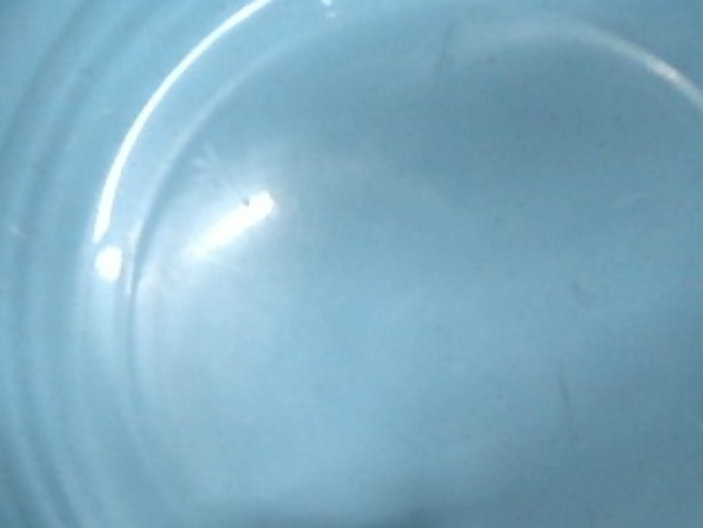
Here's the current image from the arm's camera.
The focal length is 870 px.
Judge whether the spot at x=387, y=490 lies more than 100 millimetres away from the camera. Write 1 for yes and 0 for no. 1
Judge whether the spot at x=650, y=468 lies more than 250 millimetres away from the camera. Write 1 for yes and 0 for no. 0
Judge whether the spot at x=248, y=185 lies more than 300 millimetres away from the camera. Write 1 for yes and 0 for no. 0
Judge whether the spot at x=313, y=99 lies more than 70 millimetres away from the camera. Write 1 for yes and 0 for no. 1
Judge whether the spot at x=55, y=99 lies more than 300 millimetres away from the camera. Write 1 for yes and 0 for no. 0
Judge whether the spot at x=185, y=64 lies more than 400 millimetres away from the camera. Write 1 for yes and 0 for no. 0
